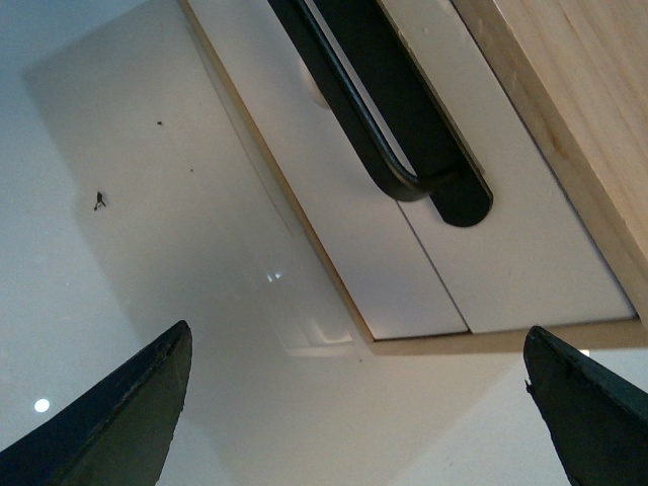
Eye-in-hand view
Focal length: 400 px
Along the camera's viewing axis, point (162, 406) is 3 inches out.
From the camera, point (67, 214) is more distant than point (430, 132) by 4 inches.
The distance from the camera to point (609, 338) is 6 inches.
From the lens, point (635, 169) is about 5 inches away.
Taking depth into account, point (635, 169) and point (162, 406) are 6 inches apart.
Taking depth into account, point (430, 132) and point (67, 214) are 9 inches apart.
